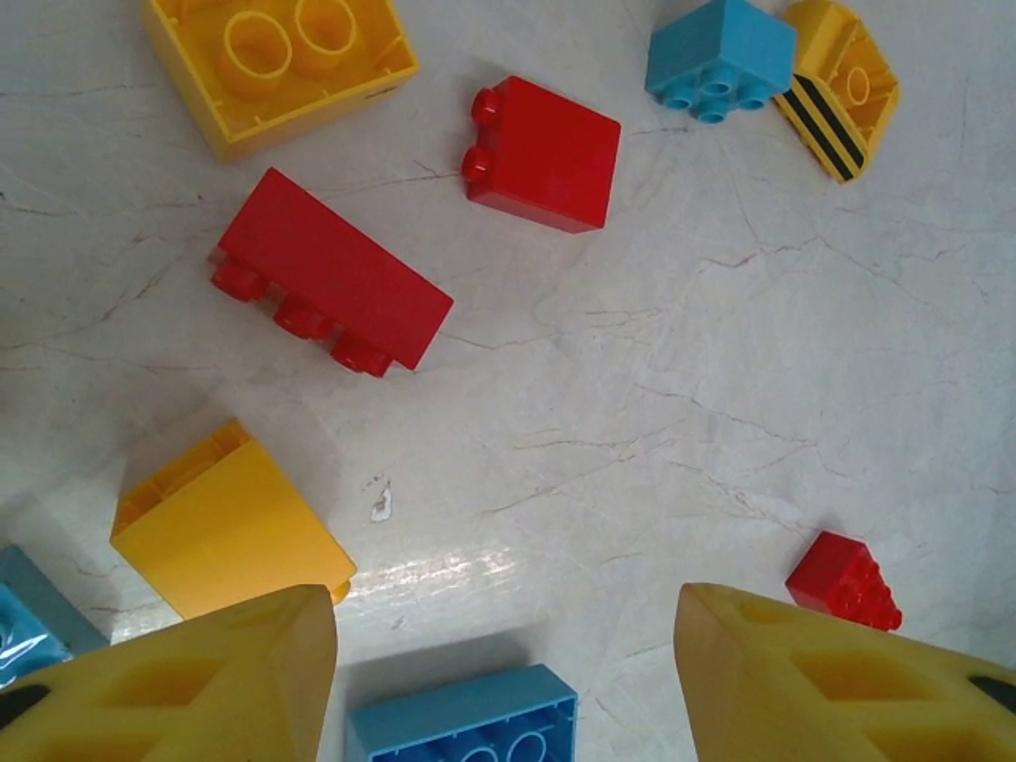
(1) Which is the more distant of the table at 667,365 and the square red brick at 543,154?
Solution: table
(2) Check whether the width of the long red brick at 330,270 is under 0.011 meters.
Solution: No
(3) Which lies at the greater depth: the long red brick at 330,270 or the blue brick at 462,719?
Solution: blue brick
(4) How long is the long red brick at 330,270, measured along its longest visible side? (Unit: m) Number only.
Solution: 0.048
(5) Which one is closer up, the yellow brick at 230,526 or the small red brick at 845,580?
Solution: yellow brick
